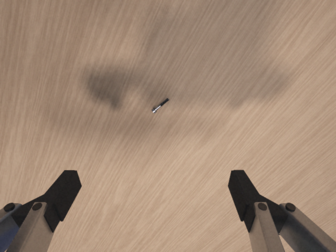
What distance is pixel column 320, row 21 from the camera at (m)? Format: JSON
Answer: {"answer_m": 0.153}
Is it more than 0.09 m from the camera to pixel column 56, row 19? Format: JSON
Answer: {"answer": true}
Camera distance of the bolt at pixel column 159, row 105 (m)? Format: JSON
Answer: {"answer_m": 0.184}
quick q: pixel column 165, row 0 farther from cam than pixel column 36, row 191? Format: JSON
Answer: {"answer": false}
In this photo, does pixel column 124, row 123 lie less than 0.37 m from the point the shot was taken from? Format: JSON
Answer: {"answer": true}
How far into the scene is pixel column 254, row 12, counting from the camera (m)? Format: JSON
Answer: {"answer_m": 0.150}
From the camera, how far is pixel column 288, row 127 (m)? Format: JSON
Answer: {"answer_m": 0.201}
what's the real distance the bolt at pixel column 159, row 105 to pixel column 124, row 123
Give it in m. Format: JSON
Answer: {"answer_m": 0.045}
